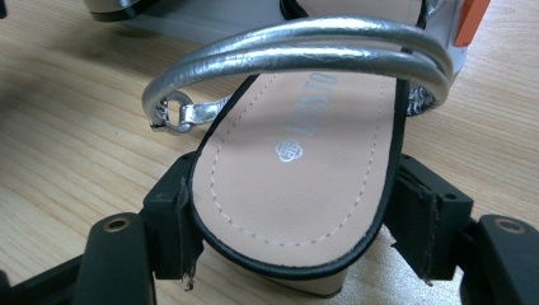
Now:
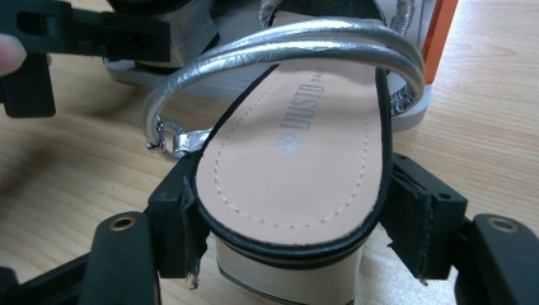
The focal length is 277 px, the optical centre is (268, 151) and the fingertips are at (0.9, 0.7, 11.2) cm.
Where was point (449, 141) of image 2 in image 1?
[479, 110]
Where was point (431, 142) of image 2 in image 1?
[459, 110]
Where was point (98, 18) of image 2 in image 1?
out of view
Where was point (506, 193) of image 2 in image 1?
[536, 168]
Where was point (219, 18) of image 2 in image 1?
out of view
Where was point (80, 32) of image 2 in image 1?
out of view
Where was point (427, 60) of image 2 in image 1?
[466, 21]
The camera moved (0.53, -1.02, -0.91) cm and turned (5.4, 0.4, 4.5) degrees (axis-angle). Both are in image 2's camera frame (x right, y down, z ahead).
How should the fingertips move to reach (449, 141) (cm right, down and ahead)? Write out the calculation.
Match in image 1: (479, 110)
Lens distortion: small
Without the rotation = (479, 110) rotated by (-5.4, -0.4, -4.5) degrees = (471, 120)
Disparity in x = 471 − 449 = 22 px
Pixels from centre = 471 − 268 = 203 px
Depth = (focal length × move right − pixels from centre × move ahead) / disparity = (277 × 0.53 − 203 × (-0.91)) / 22 = (146.81 − (-184.73)) / 22 = 331.54 / 22 = 15.1 cm
Right of the camera = (x − centre x) × depth / focal length = (449 − 268) × 15.1 / 277 = 9.9 cm
Down from the camera = (y − centre y) × depth / focal length = (141 − 151) × 15.1 / 277 = -0.5 cm
Offset = (right, down, depth) − fingertips = (9.9, -0.5, 15.1) − (0.9, 0.7, 11.2) = (9.0, -1.2, 3.9) cm
Between the fingers? no
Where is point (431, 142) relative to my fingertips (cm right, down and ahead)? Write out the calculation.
Match in image 1: (459, 110)
Lens distortion: small
Without the rotation = (459, 110) rotated by (-5.4, -0.4, -4.5) degrees = (451, 122)
Disparity in x = 451 − 431 = 20 px
Pixels from centre = 451 − 268 = 183 px
Depth = (focal length × move right − pixels from centre × move ahead) / disparity = (277 × 0.53 − 183 × (-0.91)) / 20 = (146.81 − (-166.53)) / 20 = 313.34 / 20 = 15.7 cm
Right of the camera = (x − centre x) × depth / focal length = (431 − 268) × 15.7 / 277 = 9.2 cm
Down from the camera = (y − centre y) × depth / focal length = (142 − 151) × 15.7 / 277 = -0.5 cm
Offset = (right, down, depth) − fingertips = (9.2, -0.5, 15.7) − (0.9, 0.7, 11.2) = (8.3, -1.2, 4.5) cm
Between the fingers? no
